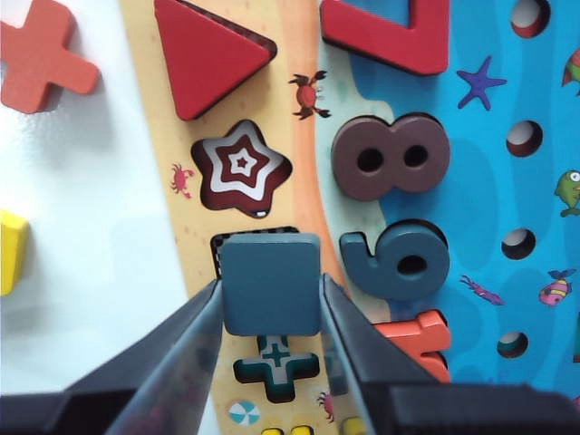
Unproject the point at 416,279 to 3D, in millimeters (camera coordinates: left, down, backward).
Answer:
(-46, 24, -155)

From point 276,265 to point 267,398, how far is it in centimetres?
9.6

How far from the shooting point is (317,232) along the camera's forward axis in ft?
0.52

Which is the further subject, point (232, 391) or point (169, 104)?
point (232, 391)

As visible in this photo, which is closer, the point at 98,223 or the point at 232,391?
the point at 98,223

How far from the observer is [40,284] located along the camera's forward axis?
0.518ft

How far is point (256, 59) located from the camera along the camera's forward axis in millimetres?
132

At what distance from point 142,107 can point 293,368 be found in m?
0.12

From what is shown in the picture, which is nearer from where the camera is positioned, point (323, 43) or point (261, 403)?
point (323, 43)

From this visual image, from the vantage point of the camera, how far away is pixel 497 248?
0.523 ft

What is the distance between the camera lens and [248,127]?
150 mm

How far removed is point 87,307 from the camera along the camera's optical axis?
0.16 m

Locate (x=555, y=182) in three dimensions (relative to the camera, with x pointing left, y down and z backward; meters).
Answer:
(-0.096, -0.012, -0.152)

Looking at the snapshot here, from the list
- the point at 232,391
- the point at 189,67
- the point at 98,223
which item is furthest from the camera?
the point at 232,391

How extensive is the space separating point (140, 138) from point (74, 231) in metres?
0.04

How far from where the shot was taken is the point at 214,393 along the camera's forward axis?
7.24 inches

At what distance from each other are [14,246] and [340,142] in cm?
11.5

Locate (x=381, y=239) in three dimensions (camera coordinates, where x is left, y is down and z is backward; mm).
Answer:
(-32, 9, -155)

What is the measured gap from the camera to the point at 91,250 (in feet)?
0.52

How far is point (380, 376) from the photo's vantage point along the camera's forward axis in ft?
0.21

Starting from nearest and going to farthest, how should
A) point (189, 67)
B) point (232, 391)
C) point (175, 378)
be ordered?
point (175, 378) < point (189, 67) < point (232, 391)

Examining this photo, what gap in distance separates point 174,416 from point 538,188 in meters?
0.14

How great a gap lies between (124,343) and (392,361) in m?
0.14
